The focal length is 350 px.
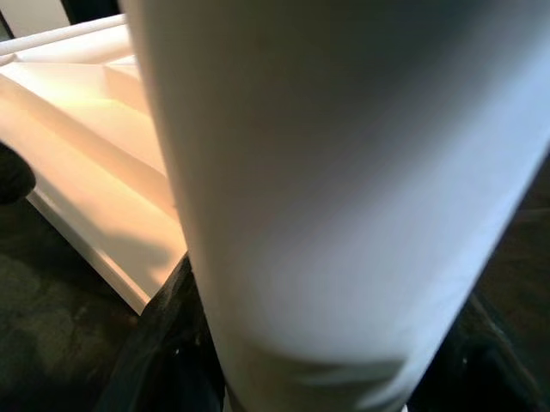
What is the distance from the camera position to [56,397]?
0.139 m

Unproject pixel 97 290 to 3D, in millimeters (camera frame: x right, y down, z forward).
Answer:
(-91, 46, 178)

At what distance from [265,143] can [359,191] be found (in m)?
0.014

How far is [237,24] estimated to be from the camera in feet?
0.126

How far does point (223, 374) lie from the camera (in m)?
0.068

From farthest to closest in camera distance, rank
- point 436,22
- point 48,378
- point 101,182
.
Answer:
1. point 101,182
2. point 48,378
3. point 436,22

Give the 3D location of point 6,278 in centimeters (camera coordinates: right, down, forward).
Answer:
(-14.1, 4.0, 18.1)

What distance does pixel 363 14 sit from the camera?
3.6 cm

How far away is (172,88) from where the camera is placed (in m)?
0.049

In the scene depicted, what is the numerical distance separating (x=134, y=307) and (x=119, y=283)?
0.048 feet

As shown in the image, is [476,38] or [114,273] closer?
[476,38]

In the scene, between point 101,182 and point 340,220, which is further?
point 101,182

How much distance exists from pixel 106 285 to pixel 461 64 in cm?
18.8

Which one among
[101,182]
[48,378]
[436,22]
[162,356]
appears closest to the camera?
[436,22]

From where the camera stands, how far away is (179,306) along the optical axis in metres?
0.064

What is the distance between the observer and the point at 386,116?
1.66 inches

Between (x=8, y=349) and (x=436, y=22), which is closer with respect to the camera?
(x=436, y=22)

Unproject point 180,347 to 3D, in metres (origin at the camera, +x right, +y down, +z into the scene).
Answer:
(-0.016, 0.025, 0.060)

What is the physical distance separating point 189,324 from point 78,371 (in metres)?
0.119

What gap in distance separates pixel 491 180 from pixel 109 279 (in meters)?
0.180

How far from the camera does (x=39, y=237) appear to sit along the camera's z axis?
20.4 cm

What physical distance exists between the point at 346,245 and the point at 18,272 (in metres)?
0.201

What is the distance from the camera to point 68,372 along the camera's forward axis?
0.146 metres
